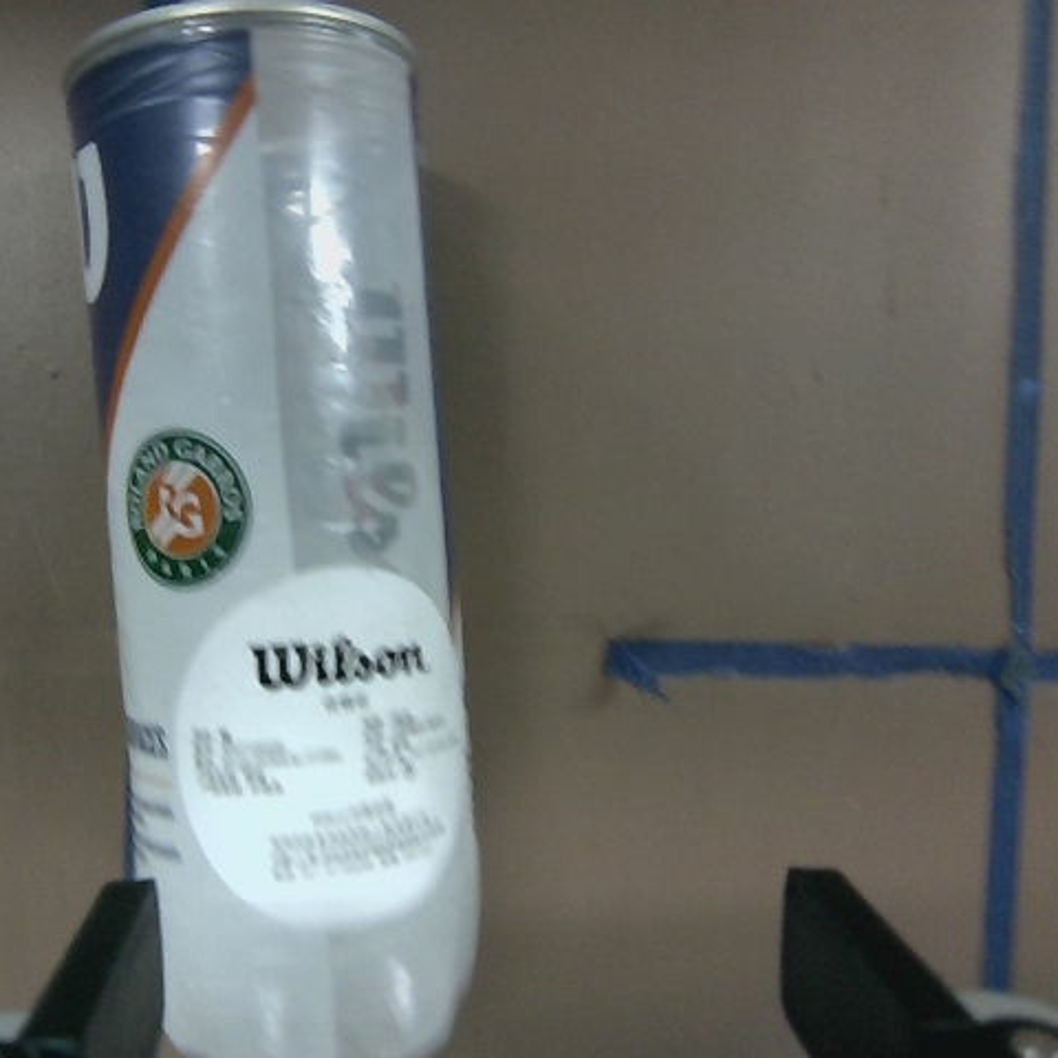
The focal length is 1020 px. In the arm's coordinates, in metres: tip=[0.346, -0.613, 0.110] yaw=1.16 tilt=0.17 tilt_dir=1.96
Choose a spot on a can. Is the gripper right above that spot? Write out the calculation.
Can: at (303, 836)
Going straight down, the gripper lands at: (426, 834)
Offset right in the picture ≈ -0.024 m
Offset up in the picture ≈ 0.002 m
Picture right, in the arm's axes = (cos(yaw), sin(yaw)) = (cos(1.16), sin(1.16)) = (0.399, 0.917)
Picture up, in the arm's axes = (-sin(yaw), cos(yaw)) = (-0.917, 0.399)
Move = offset right × picture right + offset up × picture up = -0.024 × (0.399, 0.917) + 0.002 × (-0.917, 0.399) = (-0.011, -0.021) m
New position = tip + move = (0.346, -0.613) + (-0.011, -0.021) = (0.335, -0.634) m
Distance to move = √((-0.011)² + (-0.021)²) = 0.024 m
Lined up (within 0.02 m)? 0.024 ≥ 0.02, so no
